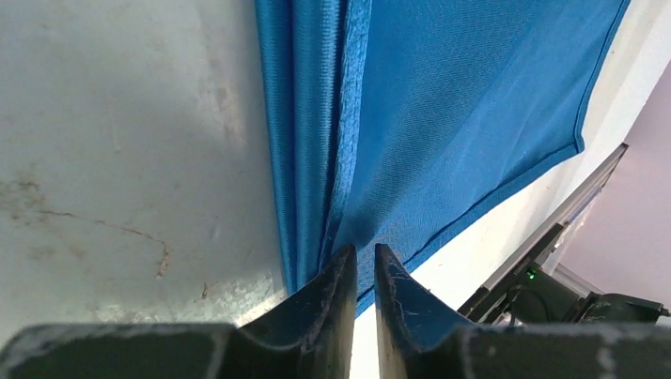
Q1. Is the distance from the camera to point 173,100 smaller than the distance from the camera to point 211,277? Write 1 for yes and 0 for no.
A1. 1

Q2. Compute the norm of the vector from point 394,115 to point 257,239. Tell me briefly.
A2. Estimated: 55 millimeters.

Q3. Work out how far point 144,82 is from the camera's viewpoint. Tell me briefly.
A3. Point 144,82 sits about 73 millimeters away.

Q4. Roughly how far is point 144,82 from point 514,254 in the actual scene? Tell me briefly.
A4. I get 411 millimeters.

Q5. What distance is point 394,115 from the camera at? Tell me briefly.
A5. I'd estimate 123 millimeters.

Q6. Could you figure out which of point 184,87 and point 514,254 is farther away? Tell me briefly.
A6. Point 514,254.

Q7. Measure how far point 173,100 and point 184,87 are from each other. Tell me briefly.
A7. My estimate is 3 millimeters.

